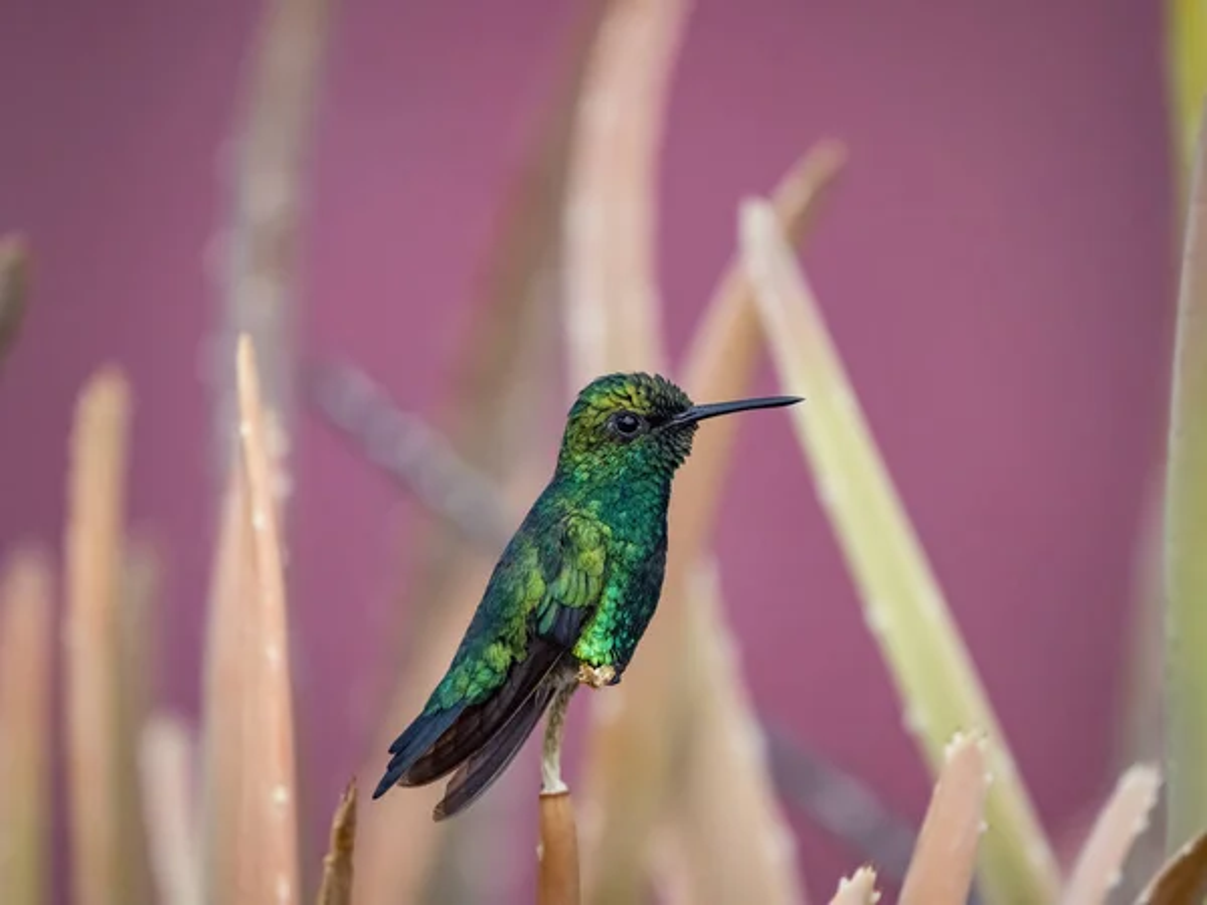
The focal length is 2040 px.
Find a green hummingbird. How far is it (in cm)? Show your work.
Location: (562, 588)
Edge pixels: (433, 817), (678, 391)
Span in the image = sqrt((678 - 433)**2 + (817 - 391)**2) = 491 px
Actual span ~ 5.8 cm
Distance from the camera = focal length * actual span / span in the image = 2040 * 5.8 / 491 = 24.1 cm
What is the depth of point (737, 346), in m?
0.320
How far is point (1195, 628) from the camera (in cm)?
30.3
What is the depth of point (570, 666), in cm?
24.1
